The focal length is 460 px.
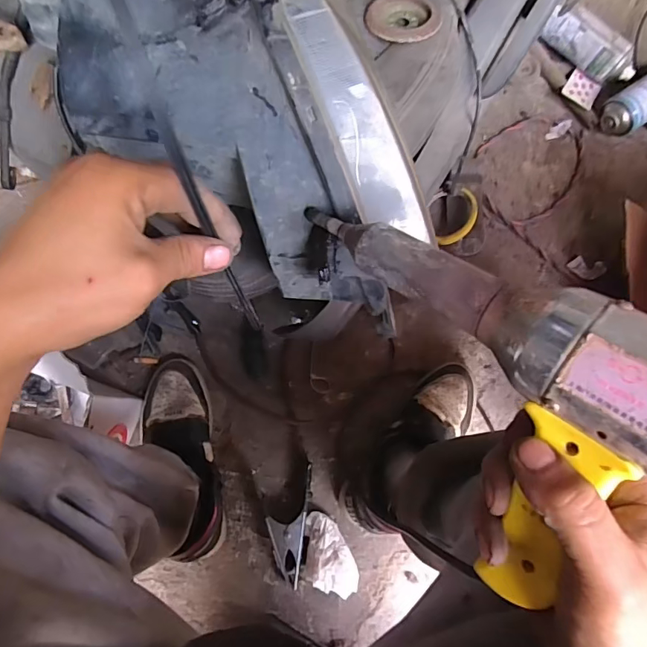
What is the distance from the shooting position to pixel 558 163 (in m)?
0.791

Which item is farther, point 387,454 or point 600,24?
point 600,24

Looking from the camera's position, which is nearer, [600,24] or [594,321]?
[594,321]

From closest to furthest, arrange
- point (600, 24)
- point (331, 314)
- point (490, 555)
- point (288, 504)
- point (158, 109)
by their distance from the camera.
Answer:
point (490, 555) → point (158, 109) → point (331, 314) → point (288, 504) → point (600, 24)

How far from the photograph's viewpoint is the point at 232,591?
2.102 feet

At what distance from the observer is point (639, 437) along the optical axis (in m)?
0.176

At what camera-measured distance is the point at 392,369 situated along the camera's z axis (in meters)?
0.713

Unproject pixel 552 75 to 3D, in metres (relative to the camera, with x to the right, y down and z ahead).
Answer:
(0.387, -0.420, 0.796)

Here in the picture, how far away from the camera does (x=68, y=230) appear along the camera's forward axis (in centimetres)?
18.4

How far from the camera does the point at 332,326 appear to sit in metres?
0.527

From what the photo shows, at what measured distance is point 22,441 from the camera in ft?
0.932

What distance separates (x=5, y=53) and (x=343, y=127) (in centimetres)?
38.9

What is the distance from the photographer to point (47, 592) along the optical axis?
257 mm

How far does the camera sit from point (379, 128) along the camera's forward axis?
0.318m

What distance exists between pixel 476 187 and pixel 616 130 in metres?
0.257

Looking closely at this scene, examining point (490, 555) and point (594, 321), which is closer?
point (594, 321)

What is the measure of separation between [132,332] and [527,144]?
0.723 m

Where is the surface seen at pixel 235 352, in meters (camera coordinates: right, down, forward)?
(-0.136, 0.046, 0.701)

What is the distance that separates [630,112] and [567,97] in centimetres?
10.0

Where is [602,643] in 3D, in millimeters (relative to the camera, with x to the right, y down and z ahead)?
(112, 129, 186)

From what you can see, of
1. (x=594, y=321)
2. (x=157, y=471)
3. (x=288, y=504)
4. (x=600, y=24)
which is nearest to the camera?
(x=594, y=321)

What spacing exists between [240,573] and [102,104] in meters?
0.606

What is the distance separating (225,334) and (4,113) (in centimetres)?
37.9
